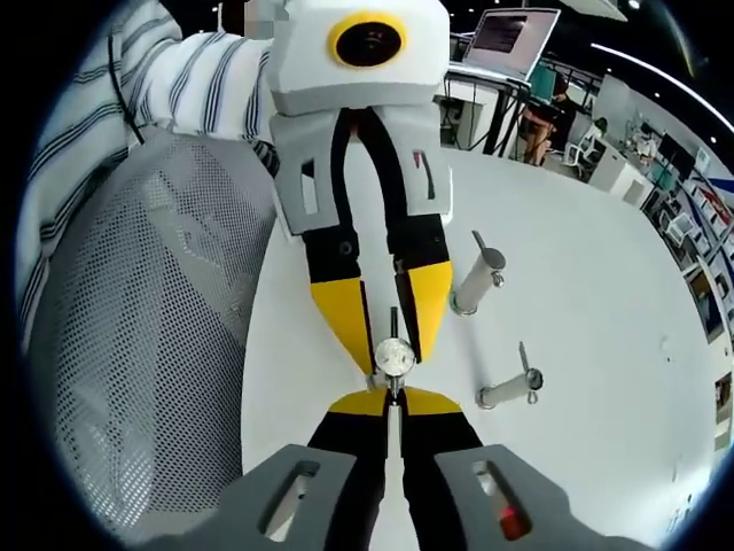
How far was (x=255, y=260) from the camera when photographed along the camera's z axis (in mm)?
234

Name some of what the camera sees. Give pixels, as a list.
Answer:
- cotter pin (393,323)

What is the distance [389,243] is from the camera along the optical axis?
0.105 meters

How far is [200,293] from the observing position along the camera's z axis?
16.5 centimetres

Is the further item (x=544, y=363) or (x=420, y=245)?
(x=544, y=363)

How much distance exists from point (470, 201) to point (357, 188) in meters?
0.152

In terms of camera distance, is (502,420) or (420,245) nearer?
(420,245)

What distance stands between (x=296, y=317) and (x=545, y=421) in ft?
0.752

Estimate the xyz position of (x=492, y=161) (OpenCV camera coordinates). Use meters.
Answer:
(0.216, -0.235, 0.400)

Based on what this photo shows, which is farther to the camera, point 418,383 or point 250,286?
point 250,286

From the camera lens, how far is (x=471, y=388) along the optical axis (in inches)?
6.43

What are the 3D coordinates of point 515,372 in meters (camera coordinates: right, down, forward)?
(0.111, 0.076, 0.171)

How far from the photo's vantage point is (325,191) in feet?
0.310

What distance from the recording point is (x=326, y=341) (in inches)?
7.02

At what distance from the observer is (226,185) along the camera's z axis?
201 millimetres

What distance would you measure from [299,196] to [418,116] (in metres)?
0.069

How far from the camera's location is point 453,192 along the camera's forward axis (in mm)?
310

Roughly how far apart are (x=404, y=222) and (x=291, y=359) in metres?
0.131
